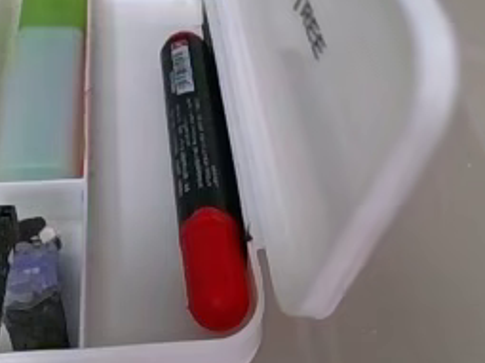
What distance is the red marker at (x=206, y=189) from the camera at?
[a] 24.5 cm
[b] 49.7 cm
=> a
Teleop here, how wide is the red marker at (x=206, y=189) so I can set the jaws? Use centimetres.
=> 2.0 cm
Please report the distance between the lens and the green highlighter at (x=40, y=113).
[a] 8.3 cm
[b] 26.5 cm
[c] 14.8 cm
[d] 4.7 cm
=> b
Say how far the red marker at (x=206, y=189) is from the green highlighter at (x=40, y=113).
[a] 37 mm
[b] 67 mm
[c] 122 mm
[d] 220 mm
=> b
